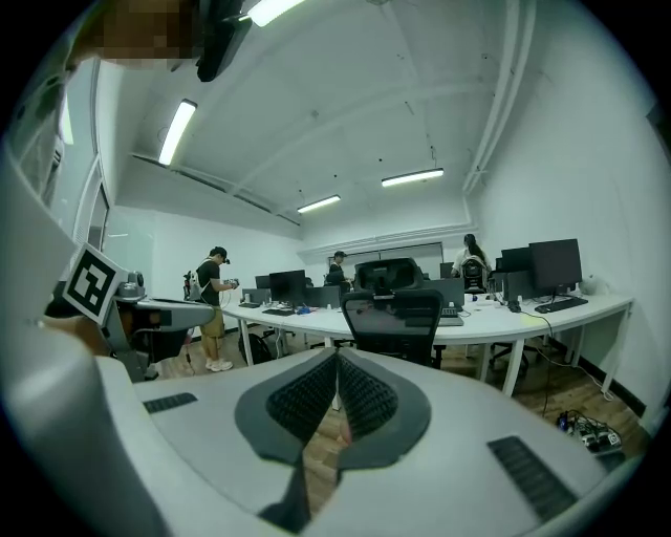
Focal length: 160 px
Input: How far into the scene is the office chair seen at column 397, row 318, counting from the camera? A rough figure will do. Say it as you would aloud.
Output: seventy-two centimetres
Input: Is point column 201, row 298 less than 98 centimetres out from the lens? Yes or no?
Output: no
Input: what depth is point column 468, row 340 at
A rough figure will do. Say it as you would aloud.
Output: sixty-four centimetres
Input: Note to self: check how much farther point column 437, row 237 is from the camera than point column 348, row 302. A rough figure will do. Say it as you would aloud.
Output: two hundred eighty-six centimetres
